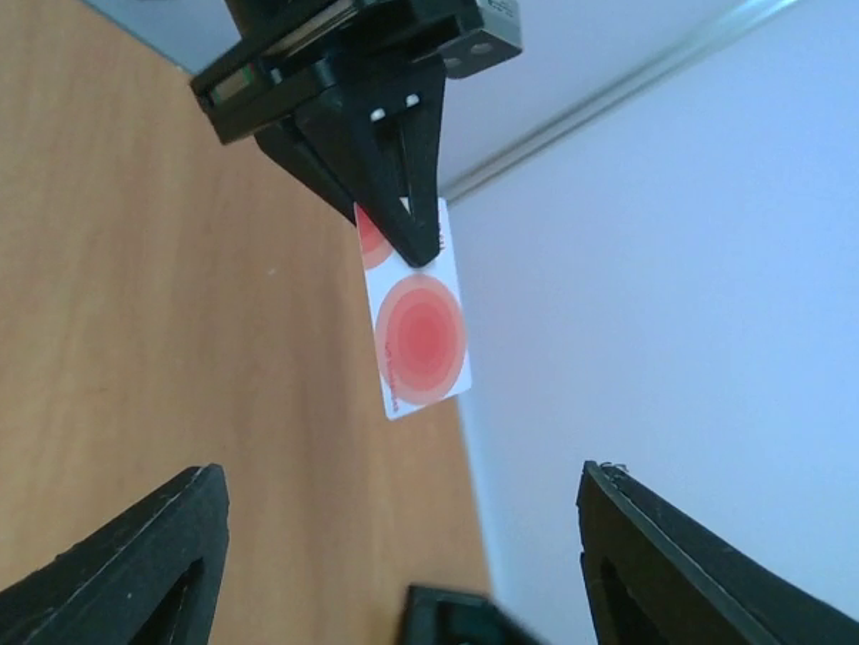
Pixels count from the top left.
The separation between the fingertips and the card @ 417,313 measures 13.6 cm.
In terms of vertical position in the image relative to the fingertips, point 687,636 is further down.
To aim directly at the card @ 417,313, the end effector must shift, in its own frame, down.
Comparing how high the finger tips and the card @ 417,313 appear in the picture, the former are lower.
